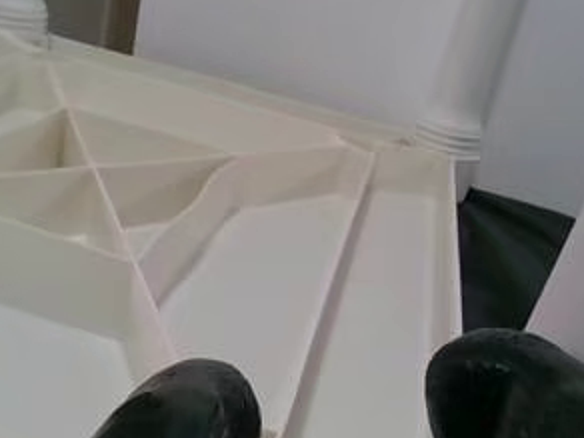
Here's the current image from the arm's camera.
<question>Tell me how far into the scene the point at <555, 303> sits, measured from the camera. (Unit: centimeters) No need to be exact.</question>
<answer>10 centimeters</answer>
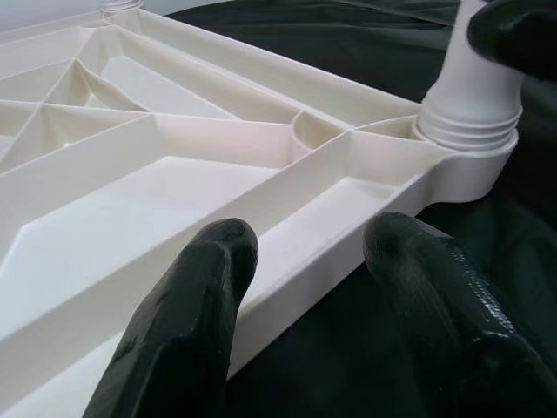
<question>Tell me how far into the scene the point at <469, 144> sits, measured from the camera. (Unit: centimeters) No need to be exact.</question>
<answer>16 centimeters</answer>
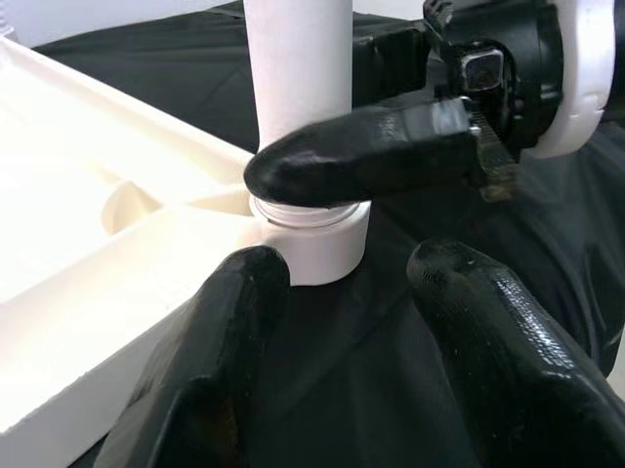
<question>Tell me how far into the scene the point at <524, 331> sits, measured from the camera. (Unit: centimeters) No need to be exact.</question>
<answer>6 centimeters</answer>
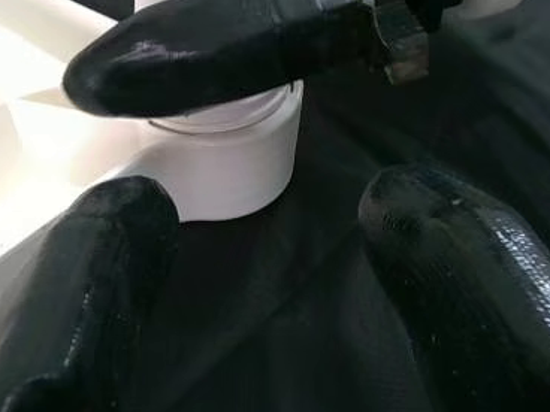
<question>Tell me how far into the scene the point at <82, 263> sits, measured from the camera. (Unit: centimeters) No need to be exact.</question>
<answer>7 centimeters</answer>
